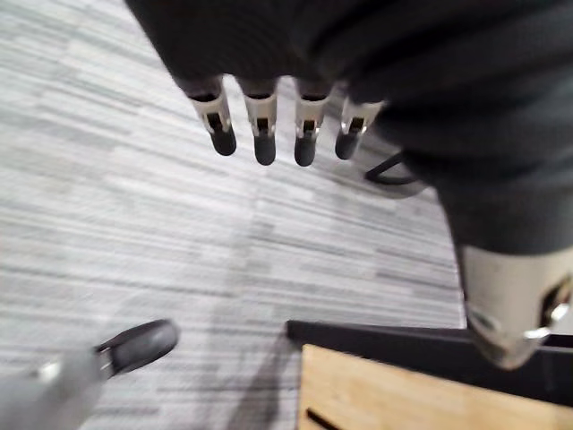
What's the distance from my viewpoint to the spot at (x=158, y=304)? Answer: 53cm
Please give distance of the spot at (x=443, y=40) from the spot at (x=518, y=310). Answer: 8cm
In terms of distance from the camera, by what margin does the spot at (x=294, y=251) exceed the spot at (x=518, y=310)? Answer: 60cm
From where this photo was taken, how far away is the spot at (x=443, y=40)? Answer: 4cm
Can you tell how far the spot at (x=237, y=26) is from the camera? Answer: 6cm
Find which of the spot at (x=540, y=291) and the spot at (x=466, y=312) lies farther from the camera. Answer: The spot at (x=466, y=312)
